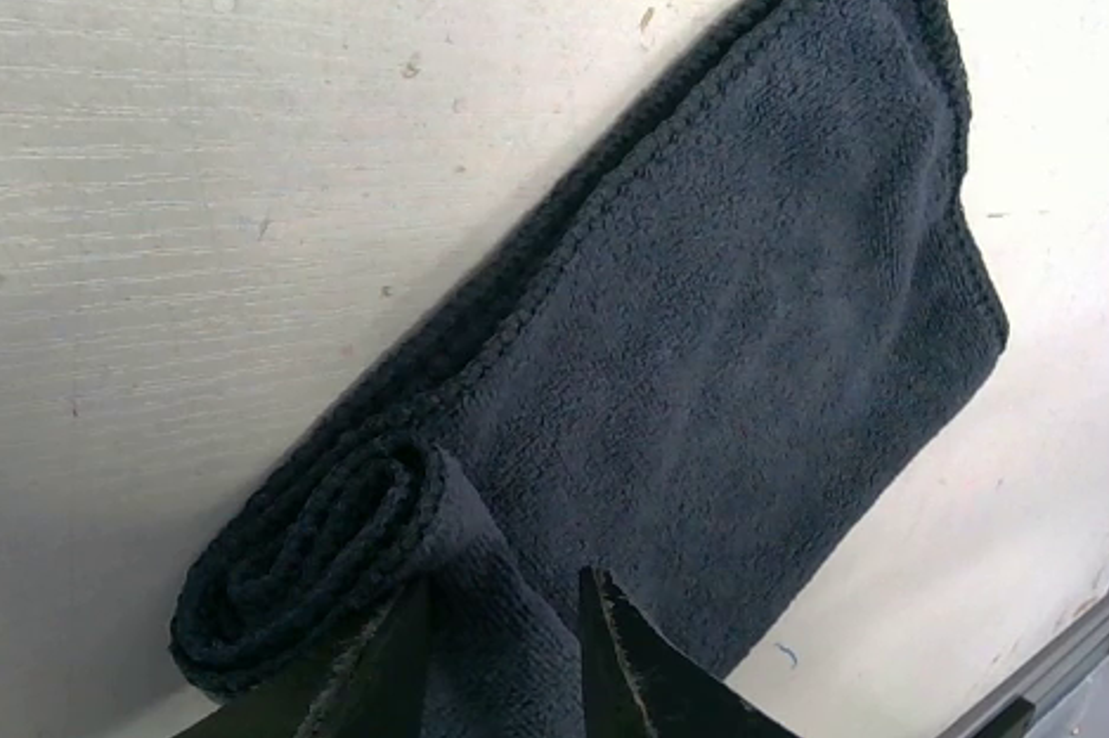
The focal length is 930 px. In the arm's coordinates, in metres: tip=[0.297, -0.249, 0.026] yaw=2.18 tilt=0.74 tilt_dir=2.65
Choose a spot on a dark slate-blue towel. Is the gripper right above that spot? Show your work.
Dark slate-blue towel: pixel (705, 353)
Spot straight below the gripper: (487, 564)
Error right in the picture ≈ 0.059 m
Error up in the picture ≈ 0.017 m
Picture right, in the arm's axes = (cos(yaw), sin(yaw)) = (cos(2.18), sin(2.18)) = (-0.572, 0.820)
Picture up, in the arm's axes = (-sin(yaw), cos(yaw)) = (-0.820, -0.572)
Move = error right × picture right + error up × picture up = 0.059 × (-0.572, 0.820) + 0.017 × (-0.820, -0.572) = (-0.048, 0.039) m
New position = tip + move = (0.297, -0.249) + (-0.048, 0.039) = (0.249, -0.210) m
Distance to move = √((-0.048)² + 0.039²) = 0.062 m
Lined up (within 0.02 m)? 0.062 ≥ 0.02, so no
